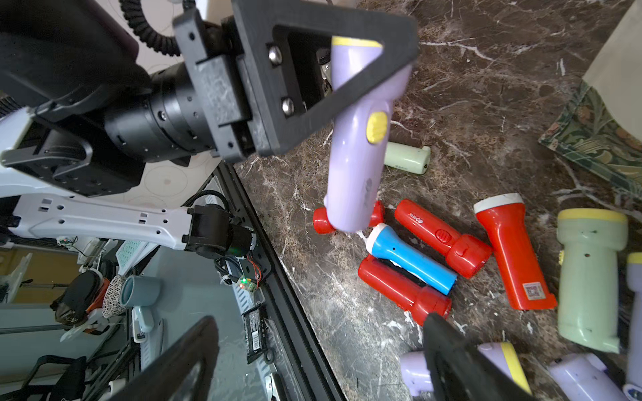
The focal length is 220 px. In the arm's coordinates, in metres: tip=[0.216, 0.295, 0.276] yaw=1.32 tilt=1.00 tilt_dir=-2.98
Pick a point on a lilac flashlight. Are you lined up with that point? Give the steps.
Lilac flashlight: at (357, 145)
Going straight down, the gripper lands at: (424, 313)
Gap right in the picture ≈ 0.016 m, ignoring height (the point only appears left of the landing spot because of the viewpoint)
Gap up in the picture ≈ 0.090 m
Picture right, in the arm's axes = (cos(yaw), sin(yaw)) = (cos(1.32), sin(1.32)) = (0.248, 0.969)
Picture up, in the arm's axes = (-sin(yaw), cos(yaw)) = (-0.969, 0.248)
Move = gap right × picture right + gap up × picture up = 0.016 × (0.248, 0.969) + 0.090 × (-0.969, 0.248) = (-0.083, 0.038) m
Goal = tip + move = (0.216, 0.295) + (-0.083, 0.038) = (0.133, 0.333) m
Distance to move = √((-0.083)² + 0.038²) = 0.091 m
Lined up (within 0.02 m)? 0.091 ≥ 0.02, so no
